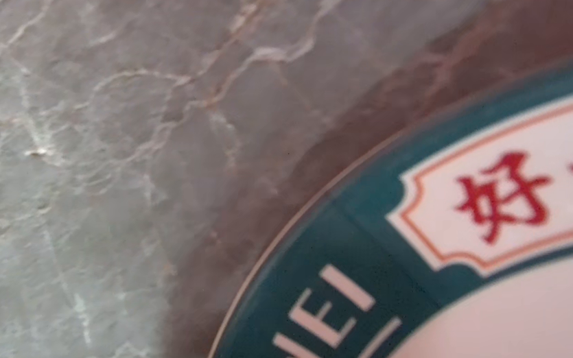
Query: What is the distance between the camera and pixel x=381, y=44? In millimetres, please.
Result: 93 mm
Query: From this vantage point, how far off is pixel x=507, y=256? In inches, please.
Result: 3.3 in
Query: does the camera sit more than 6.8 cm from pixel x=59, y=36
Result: yes
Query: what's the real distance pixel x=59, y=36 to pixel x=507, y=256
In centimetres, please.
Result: 9.9 cm
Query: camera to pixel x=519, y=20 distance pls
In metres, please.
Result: 0.091 m
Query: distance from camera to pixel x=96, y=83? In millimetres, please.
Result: 100 mm
